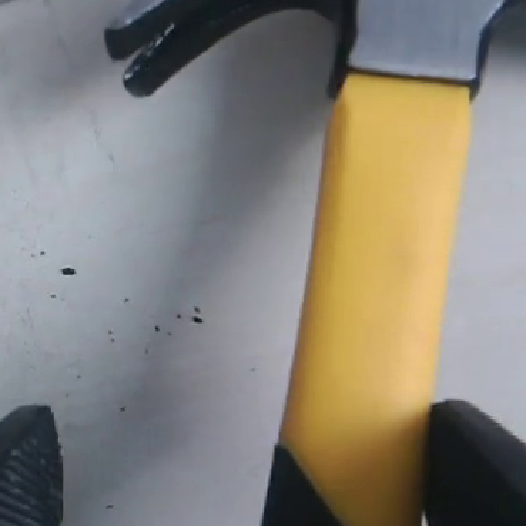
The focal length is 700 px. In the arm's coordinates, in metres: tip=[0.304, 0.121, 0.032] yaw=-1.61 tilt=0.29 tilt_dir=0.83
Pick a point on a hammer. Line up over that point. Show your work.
Hammer: at (415, 9)
Going straight down, the gripper lands at: (284, 366)
Error right in the image ≈ 0.024 m
Error up in the image ≈ 0.074 m
Image right, in the arm's axes = (cos(yaw), sin(yaw)) = (cos(-1.61), sin(-1.61)) = (-0.039, -0.999)
Image up, in the arm's axes = (-sin(yaw), cos(yaw)) = (0.999, -0.039)
Move = error right * image right + error up * image up = 0.024 * (-0.039, -0.999) + 0.074 * (0.999, -0.039) = (0.073, -0.027) m
Target = tip + move = (0.304, 0.121) + (0.073, -0.027) = (0.377, 0.094) m
Length of the move = sqrt(0.073^2 + (-0.027)^2) = 0.078 m
Lined up before moving (within 0.02 m)? 0.078 >= 0.02, so no
